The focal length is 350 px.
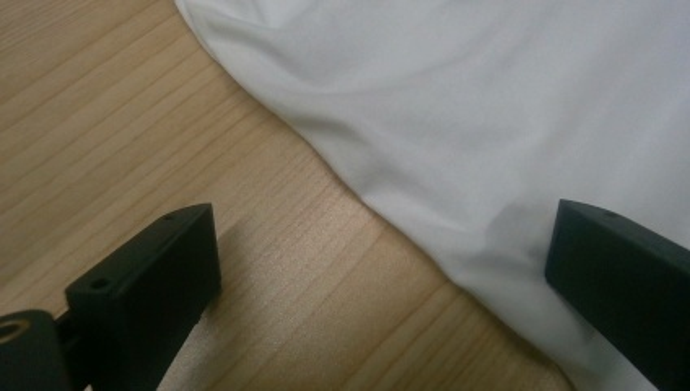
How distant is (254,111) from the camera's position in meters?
0.118

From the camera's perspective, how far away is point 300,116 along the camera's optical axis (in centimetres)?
11.6

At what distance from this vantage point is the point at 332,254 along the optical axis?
10.2 centimetres

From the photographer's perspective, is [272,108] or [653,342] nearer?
[653,342]

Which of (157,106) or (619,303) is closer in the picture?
(619,303)

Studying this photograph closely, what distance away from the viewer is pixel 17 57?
12.6cm

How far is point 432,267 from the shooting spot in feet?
0.331

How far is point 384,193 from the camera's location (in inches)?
4.21

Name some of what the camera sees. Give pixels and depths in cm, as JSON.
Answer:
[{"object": "T-shirt", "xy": [490, 106], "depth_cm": 11.7}]

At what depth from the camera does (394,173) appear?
0.108 meters

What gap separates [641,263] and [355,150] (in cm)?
7.4

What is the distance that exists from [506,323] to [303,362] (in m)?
0.056

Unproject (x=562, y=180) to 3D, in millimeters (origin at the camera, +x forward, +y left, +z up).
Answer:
(109, -67, 5)

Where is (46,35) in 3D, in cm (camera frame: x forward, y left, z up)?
(12.9, 11.0, 5.9)

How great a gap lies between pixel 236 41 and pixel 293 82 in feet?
0.092

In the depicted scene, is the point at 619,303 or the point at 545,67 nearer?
the point at 619,303

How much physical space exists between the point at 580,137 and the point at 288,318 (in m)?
0.107

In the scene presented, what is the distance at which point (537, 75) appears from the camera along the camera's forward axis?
0.121 metres
